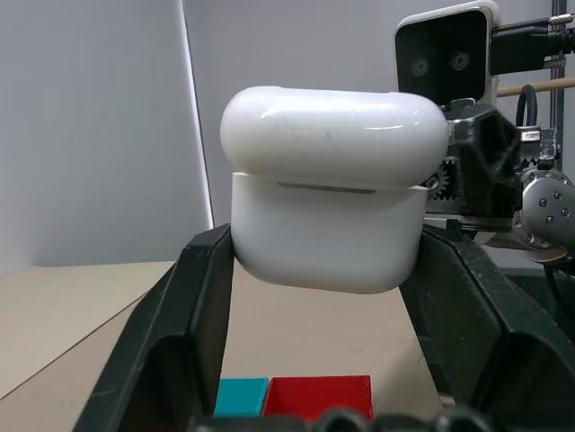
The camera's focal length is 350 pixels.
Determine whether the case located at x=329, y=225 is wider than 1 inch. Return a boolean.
True
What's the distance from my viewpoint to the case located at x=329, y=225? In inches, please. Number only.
3.4
